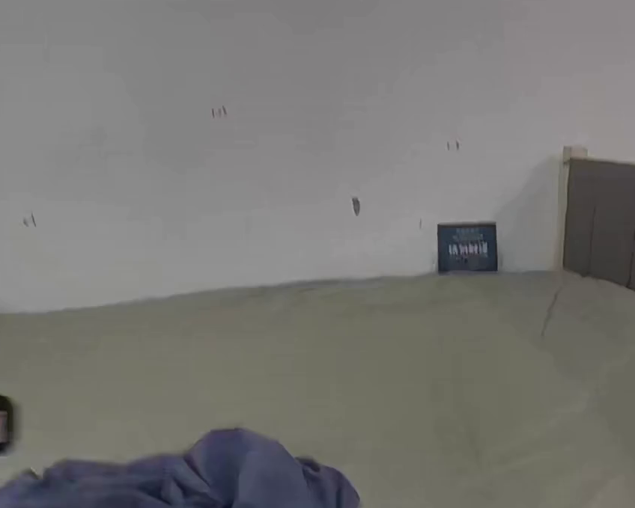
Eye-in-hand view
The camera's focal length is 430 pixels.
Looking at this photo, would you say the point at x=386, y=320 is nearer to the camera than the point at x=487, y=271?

yes

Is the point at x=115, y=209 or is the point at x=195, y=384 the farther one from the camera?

the point at x=115, y=209

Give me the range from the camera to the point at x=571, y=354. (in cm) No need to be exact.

57 cm

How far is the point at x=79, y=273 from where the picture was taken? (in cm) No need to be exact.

116 cm

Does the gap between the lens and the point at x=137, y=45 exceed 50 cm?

yes

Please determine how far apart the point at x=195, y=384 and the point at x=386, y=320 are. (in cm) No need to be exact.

37 cm

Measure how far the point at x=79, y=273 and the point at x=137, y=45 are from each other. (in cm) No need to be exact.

68 cm

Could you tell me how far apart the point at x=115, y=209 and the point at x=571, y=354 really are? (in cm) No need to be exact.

115 cm

